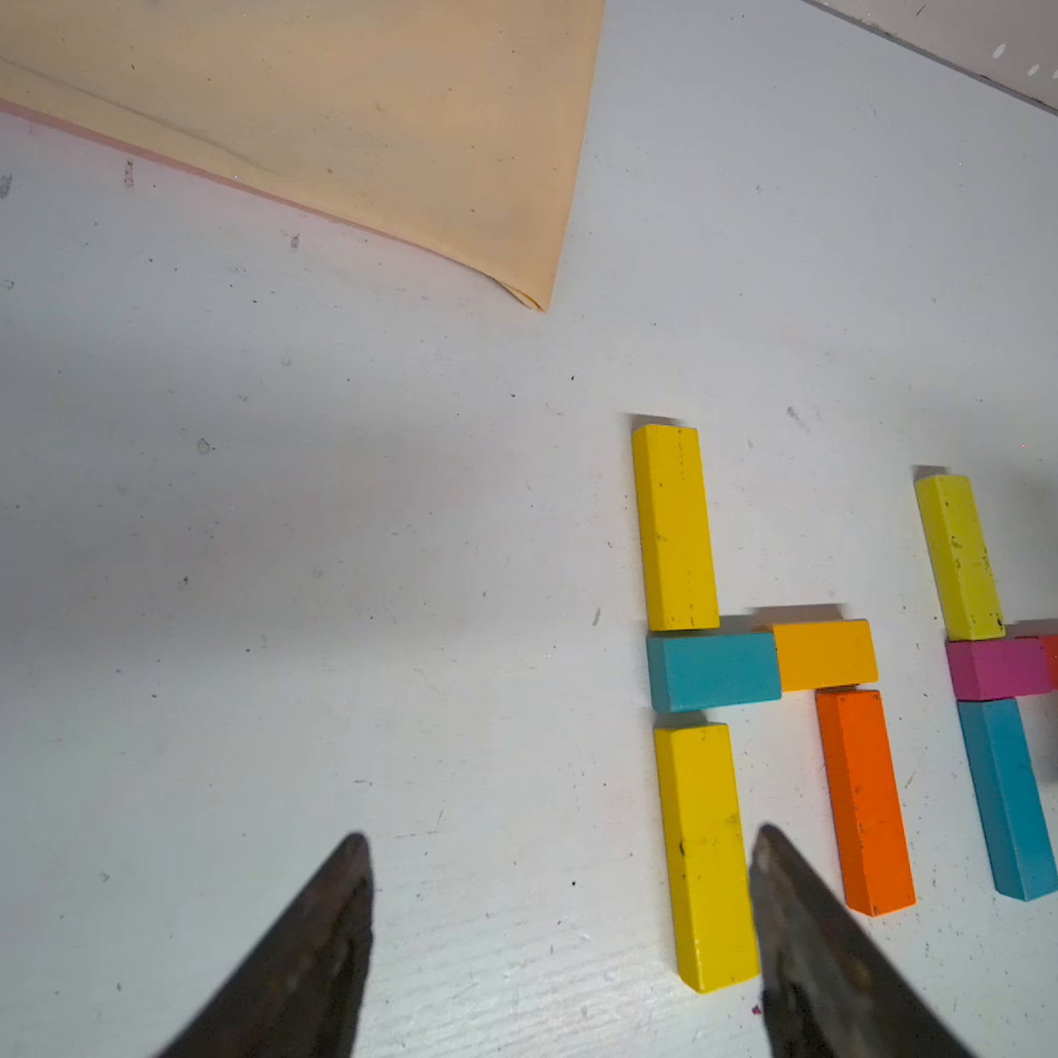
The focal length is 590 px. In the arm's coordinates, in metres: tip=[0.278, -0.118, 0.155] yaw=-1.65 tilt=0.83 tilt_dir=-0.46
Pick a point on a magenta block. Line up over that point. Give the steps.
Magenta block: pixel (997, 666)
Spot straight below the gripper: (413, 771)
Error right in the image ≈ 0.310 m
Error up in the image ≈ 0.040 m
Image right, in the arm's axes = (cos(yaw), sin(yaw)) = (cos(-1.65), sin(-1.65)) = (-0.079, -0.997)
Image up, in the arm's axes = (-sin(yaw), cos(yaw)) = (0.997, -0.079)
Move = error right × image right + error up × image up = 0.310 × (-0.079, -0.997) + 0.040 × (0.997, -0.079) = (0.015, -0.312) m
New position = tip + move = (0.278, -0.118) + (0.015, -0.312) = (0.293, -0.430) m
Distance to move = √(0.015² + (-0.312)²) = 0.312 m
Already lined up (within 0.02 m)? 0.312 ≥ 0.02, so no
